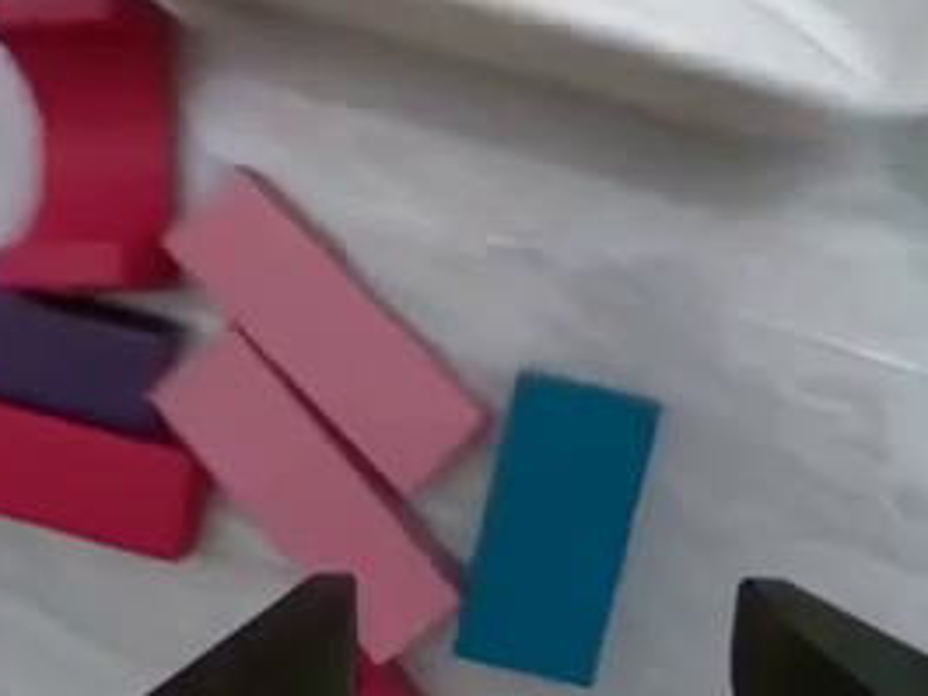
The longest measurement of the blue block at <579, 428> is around 2 inches.
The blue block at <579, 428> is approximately 1 inch in width.
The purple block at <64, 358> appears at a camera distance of 10 inches.
